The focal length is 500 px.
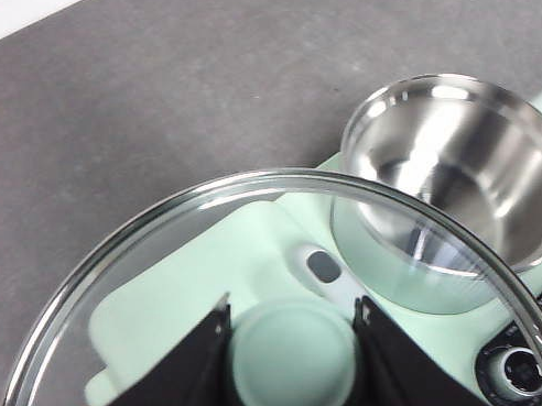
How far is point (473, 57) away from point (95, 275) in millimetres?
526

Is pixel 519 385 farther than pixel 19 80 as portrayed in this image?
No

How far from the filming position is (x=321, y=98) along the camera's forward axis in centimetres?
53.3

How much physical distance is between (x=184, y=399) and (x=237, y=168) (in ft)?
1.37

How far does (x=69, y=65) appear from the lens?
0.56m

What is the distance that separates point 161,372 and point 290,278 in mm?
262

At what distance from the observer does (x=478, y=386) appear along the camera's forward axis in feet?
1.12

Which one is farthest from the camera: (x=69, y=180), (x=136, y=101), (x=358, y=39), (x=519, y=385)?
(x=358, y=39)

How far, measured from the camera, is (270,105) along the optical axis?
1.739 ft

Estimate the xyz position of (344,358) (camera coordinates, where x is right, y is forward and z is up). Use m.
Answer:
(0.015, 0.101, -0.032)

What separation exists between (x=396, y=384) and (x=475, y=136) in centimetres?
33.5

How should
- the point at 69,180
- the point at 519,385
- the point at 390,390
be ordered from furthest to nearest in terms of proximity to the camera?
the point at 69,180, the point at 519,385, the point at 390,390

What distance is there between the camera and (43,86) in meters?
0.54

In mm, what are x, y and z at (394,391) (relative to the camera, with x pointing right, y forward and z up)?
(21, 84, -32)

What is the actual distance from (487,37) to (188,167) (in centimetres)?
37.5

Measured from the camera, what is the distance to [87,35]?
1.892ft

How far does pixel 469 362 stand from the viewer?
35.0 centimetres

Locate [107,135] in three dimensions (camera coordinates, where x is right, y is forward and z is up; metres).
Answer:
(-0.165, 0.514, 0.068)

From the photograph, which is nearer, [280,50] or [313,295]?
[313,295]

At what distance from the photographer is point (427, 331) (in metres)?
0.36

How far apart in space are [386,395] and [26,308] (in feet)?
1.36

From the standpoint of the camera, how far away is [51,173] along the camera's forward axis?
49.4 centimetres

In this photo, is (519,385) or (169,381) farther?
(519,385)
